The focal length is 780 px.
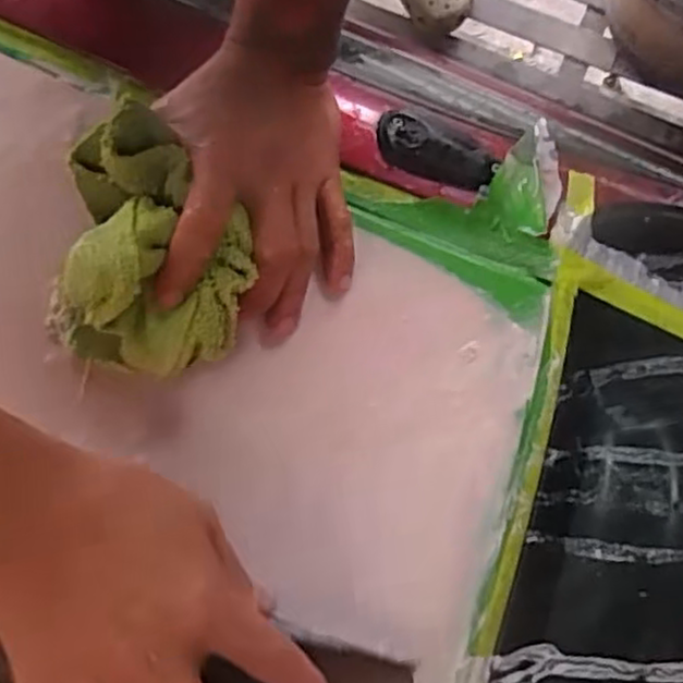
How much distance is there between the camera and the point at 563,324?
1.465 ft

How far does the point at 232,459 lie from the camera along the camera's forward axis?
16.14 inches

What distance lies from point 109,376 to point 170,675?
146 millimetres

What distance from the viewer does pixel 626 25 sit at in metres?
1.02

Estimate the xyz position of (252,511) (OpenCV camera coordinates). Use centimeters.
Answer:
(-4.2, 8.1, 40.5)

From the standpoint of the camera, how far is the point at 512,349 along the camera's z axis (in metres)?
0.44

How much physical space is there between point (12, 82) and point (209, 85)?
140mm

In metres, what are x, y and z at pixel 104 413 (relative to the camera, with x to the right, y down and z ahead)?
(-0.117, 0.034, 0.415)

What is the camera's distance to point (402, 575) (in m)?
0.41

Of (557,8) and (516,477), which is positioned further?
(557,8)

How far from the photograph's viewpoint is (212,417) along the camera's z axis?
1.356ft

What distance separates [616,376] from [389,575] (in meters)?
0.18

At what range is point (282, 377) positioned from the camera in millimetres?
425

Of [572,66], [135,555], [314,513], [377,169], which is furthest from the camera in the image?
[572,66]

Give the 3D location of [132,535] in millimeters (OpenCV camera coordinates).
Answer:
(-84, 78, 349)

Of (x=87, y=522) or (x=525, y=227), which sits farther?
(x=525, y=227)

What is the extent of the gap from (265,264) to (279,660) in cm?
17.6

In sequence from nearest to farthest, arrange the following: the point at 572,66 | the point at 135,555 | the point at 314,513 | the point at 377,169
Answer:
the point at 135,555
the point at 314,513
the point at 377,169
the point at 572,66

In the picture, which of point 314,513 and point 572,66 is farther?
point 572,66

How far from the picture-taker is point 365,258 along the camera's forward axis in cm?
43.9

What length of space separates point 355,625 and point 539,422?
14.0 centimetres

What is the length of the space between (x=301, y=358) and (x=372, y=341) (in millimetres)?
40

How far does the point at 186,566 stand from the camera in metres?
0.35
